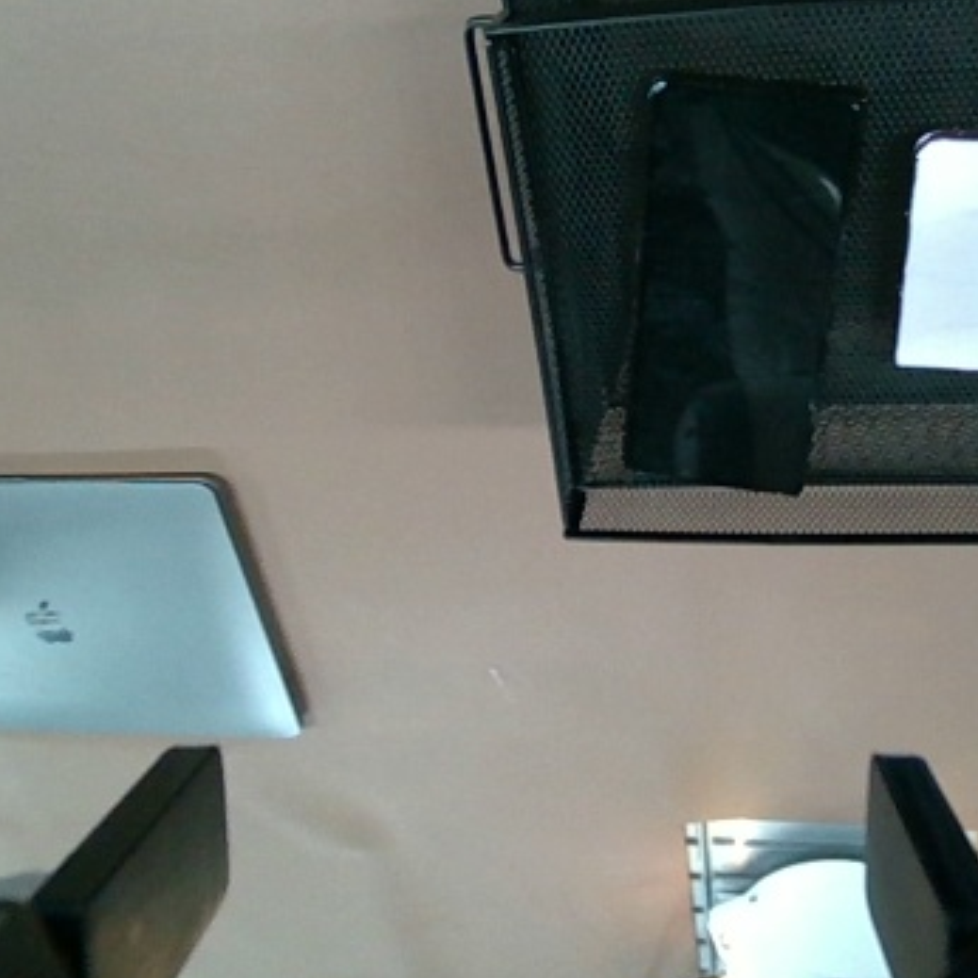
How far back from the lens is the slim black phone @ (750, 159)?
36.5 centimeters
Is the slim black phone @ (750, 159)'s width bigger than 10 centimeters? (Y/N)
N
